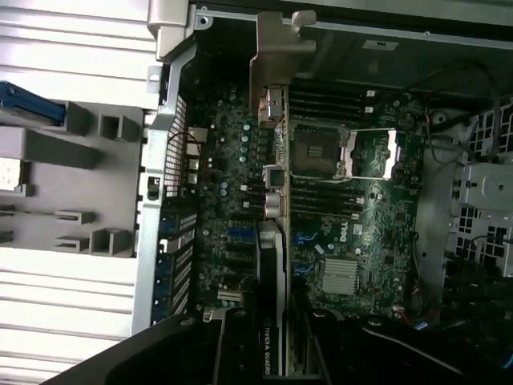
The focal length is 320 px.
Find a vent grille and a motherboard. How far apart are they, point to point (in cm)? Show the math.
Vent grille: pixel (173, 176), depth ≈ 35.4 cm
Motherboard: pixel (353, 168), depth ≈ 40.5 cm
Offset across the image ≈ 21.9 cm
Depth offset = 40.5 − 35.4 = 5.1 cm
Total distance = √(offset across the image² + depth offset²) = √(21.9² + 5.1²) = 22.5 cm
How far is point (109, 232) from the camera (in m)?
0.424
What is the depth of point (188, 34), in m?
0.266
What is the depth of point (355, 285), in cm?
41.4
